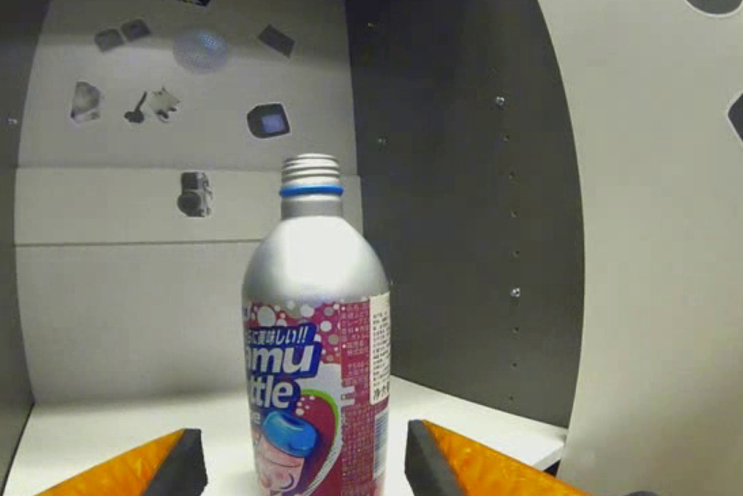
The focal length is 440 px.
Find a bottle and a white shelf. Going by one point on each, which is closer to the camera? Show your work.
Bottle: at (317, 358), depth ≈ 16.4 cm
White shelf: at (140, 428), depth ≈ 30.2 cm
Compare the depths: 16.4 < 30.2
Closer: bottle
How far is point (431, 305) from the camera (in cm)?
37.9
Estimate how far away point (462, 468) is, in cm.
10.7
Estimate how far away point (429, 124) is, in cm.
37.7
